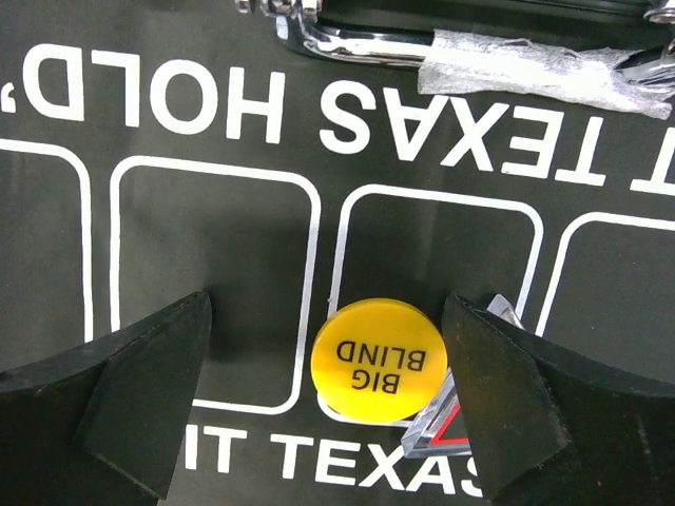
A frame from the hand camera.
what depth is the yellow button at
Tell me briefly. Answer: The yellow button sits about 146 mm away.
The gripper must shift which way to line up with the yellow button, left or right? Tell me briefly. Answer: Right for the yellow button.
